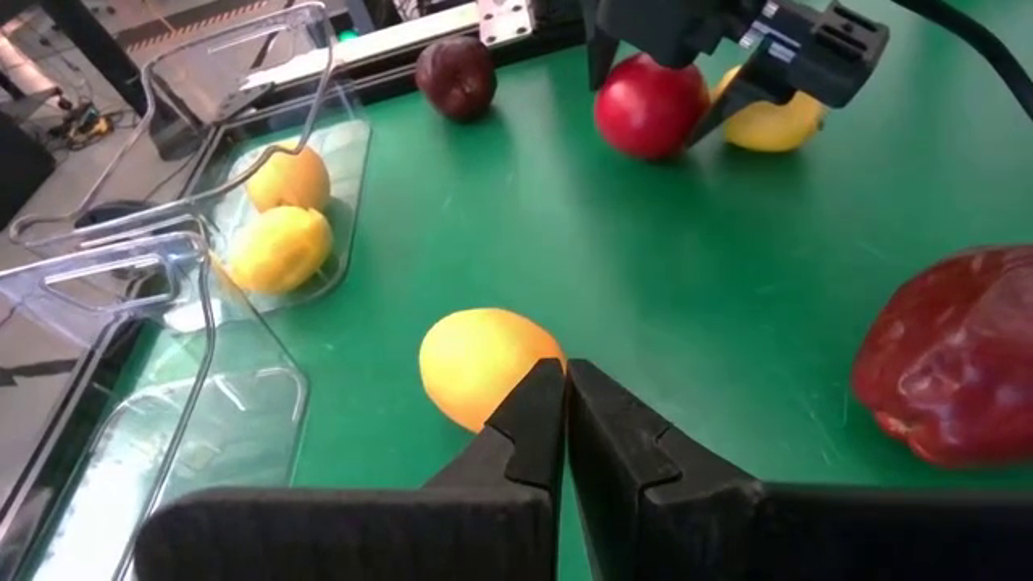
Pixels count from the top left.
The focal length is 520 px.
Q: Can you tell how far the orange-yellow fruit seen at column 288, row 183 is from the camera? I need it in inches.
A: 15.0 in.
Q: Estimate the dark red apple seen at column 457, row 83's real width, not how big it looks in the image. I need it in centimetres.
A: 6.6 cm.
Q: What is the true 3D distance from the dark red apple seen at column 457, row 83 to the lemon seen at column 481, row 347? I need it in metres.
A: 0.276 m.
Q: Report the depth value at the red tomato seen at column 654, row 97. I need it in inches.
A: 12.2 in.
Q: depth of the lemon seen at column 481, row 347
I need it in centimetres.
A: 23.0 cm.
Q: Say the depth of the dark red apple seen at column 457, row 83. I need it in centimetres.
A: 42.2 cm.
